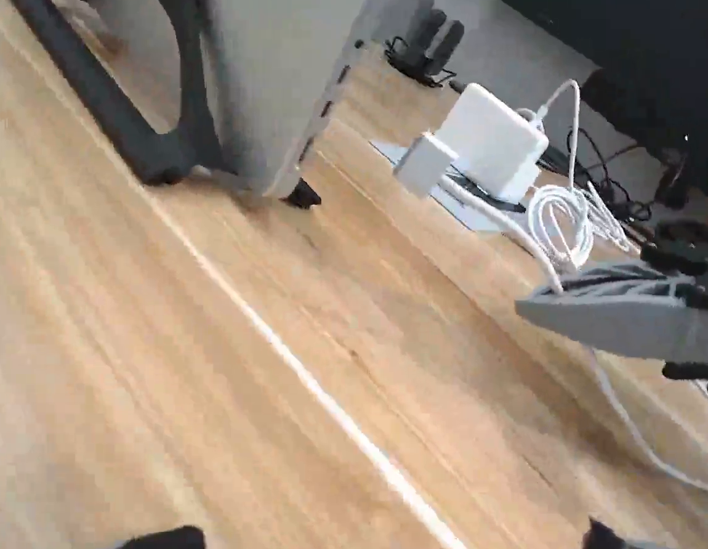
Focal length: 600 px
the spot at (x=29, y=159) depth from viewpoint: 21.9 centimetres
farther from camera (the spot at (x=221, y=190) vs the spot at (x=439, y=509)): the spot at (x=221, y=190)
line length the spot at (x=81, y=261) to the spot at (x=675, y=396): 39.2 centimetres
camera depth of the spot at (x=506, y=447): 22.5 centimetres
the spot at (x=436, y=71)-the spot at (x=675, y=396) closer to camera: the spot at (x=675, y=396)
